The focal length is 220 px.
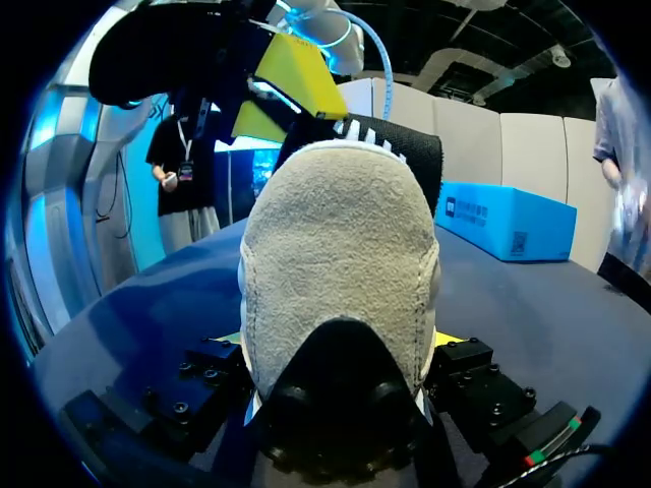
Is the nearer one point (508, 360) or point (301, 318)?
point (301, 318)

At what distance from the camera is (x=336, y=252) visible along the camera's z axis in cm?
6.6

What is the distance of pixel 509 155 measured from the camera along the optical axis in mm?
1549

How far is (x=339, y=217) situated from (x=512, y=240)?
404 millimetres

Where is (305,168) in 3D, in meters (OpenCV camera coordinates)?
(-0.011, -0.027, 0.067)

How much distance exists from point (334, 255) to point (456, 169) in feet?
7.13

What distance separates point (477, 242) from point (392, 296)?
45.6 cm

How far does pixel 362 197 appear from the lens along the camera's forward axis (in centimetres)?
6.7

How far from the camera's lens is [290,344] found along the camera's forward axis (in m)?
0.06

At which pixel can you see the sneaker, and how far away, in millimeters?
(340, 244), 66 millimeters

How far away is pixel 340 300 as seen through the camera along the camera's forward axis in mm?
63

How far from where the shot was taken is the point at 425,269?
0.227ft

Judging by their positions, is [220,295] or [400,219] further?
[220,295]

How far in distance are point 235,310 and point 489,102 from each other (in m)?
5.95

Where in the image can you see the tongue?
(402, 151)

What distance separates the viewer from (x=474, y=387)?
51 mm

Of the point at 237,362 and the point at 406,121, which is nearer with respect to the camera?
the point at 237,362

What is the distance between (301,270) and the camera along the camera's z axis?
0.07m

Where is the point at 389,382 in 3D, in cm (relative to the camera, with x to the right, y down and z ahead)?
(1.4, 3.9, 5.3)
